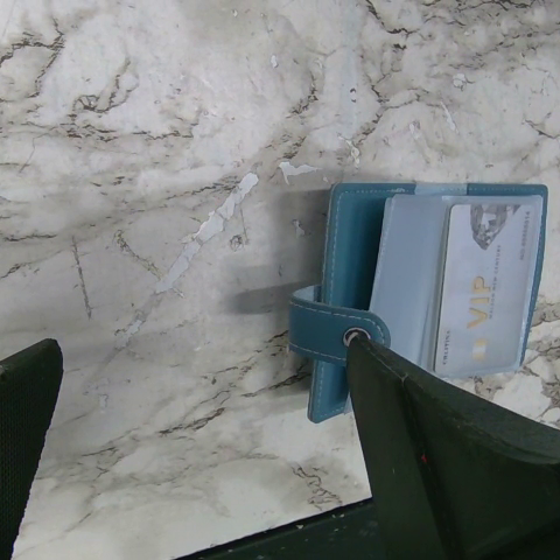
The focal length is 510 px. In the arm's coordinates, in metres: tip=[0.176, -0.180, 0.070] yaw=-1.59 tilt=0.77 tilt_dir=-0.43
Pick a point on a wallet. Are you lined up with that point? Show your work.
Wallet: at (331, 317)
Spot straight below the gripper: (152, 304)
Gap right in the picture ~ 0.057 m
Gap up in the picture ~ 0.000 m
Picture right, in the arm's axes = (cos(yaw), sin(yaw)) = (cos(-1.59), sin(-1.59)) = (-0.019, -1.000)
Picture up, in the arm's axes = (-sin(yaw), cos(yaw)) = (1.000, -0.019)
Move = gap right * picture right + gap up * picture up = 0.057 * (-0.019, -1.000) + 0.000 * (1.000, -0.019) = (-0.001, -0.057) m
Goal = tip + move = (0.176, -0.180) + (-0.001, -0.057) = (0.175, -0.237) m
Length of the move = sqrt((-0.001)**2 + (-0.057)**2) = 0.057 m
Lined up (within 0.02 m)? 0.057 >= 0.02, so no
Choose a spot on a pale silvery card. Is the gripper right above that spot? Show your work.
Pale silvery card: at (494, 226)
Spot straight below the gripper: (152, 304)
Gap right in the picture ~ 0.169 m
Gap up in the picture ~ 0.029 m
Picture right, in the arm's axes = (cos(yaw), sin(yaw)) = (cos(-1.59), sin(-1.59)) = (-0.019, -1.000)
Picture up, in the arm's axes = (-sin(yaw), cos(yaw)) = (1.000, -0.019)
Move = gap right * picture right + gap up * picture up = 0.169 * (-0.019, -1.000) + 0.029 * (1.000, -0.019) = (0.026, -0.170) m
Goal = tip + move = (0.176, -0.180) + (0.026, -0.170) = (0.202, -0.350) m
Length of the move = sqrt(0.026**2 + (-0.170)**2) = 0.172 m
Lined up (within 0.02 m)? 0.172 >= 0.02, so no
